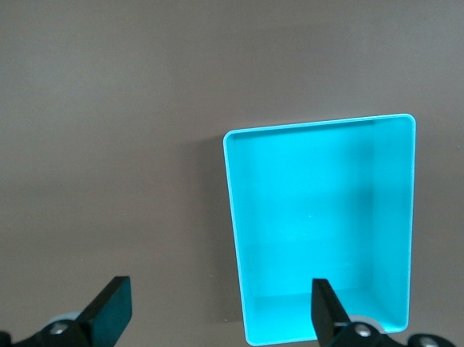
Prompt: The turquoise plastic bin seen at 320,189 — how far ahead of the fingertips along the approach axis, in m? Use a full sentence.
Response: Counting only the direction the gripper points, the turquoise plastic bin seen at 320,189 is ahead of the jaw tips by 0.34 metres.

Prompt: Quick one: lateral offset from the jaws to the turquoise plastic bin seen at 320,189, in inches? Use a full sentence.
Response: In the left-right direction, the turquoise plastic bin seen at 320,189 is displaced from the claw by 5 inches to the right.

